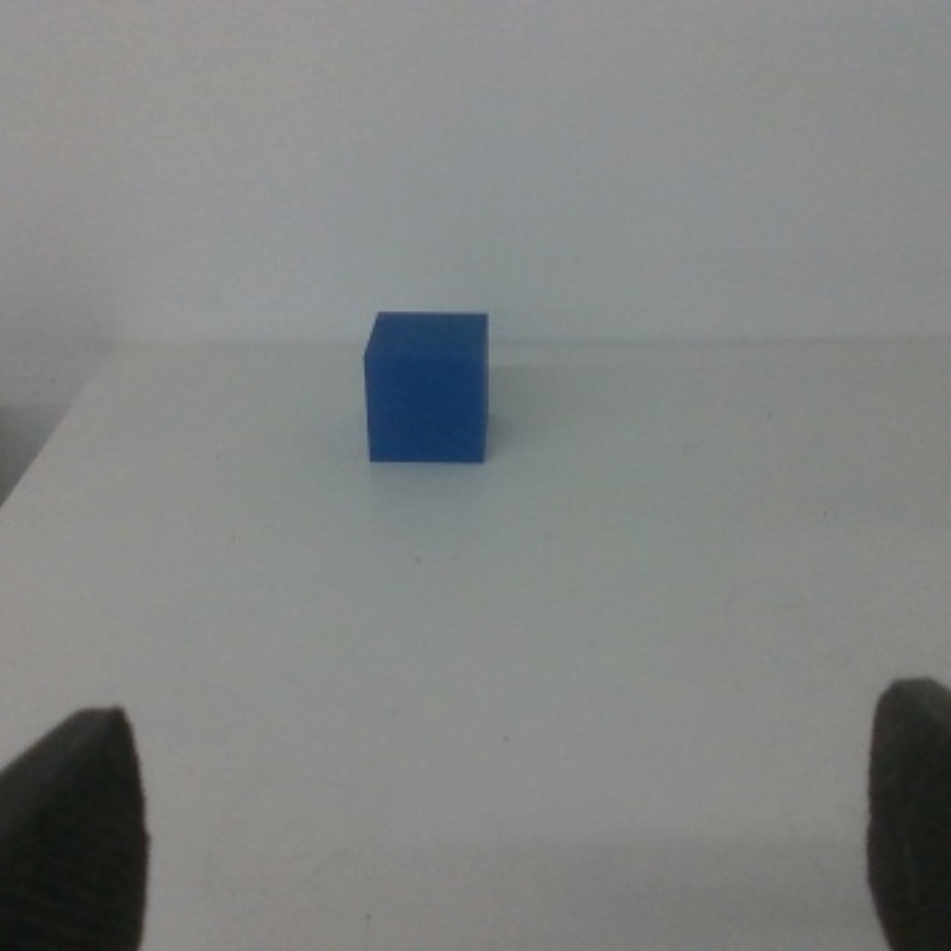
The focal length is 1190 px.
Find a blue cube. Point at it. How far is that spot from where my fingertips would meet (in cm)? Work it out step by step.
Where the fingertips would meet: pixel (528, 768), depth ≈ 11.9 cm
Blue cube: pixel (429, 347), depth ≈ 51.3 cm
Ahead = object depth − fingertip depth = 51.3 − 11.9 = 39.4 cm
Right of the fingertips ≈ -3.0 cm
Down from the fingertips ≈ -8.6 cm
Straight-line distance = √(ahead² + right² + down²) = √(39.4² + (-3.0)² + (-8.6)²) = 40.4 cm
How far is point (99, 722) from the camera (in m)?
0.11
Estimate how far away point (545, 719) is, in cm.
38.2
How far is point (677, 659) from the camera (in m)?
0.41
